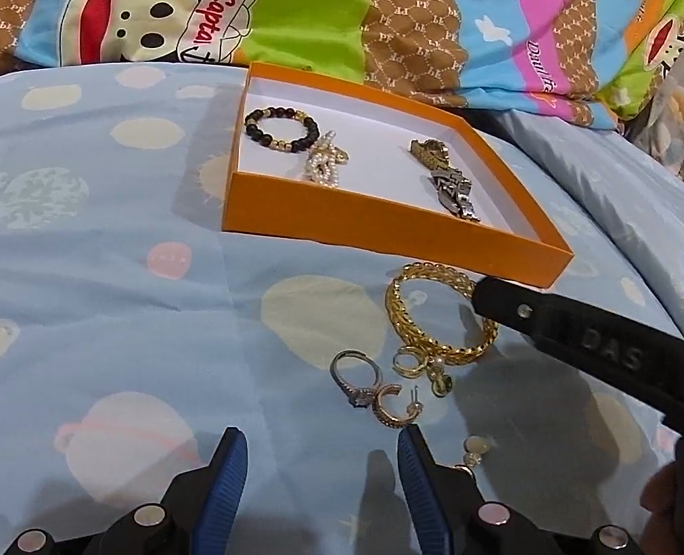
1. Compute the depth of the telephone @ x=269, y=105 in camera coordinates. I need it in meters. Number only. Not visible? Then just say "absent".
absent
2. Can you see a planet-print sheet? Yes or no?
yes
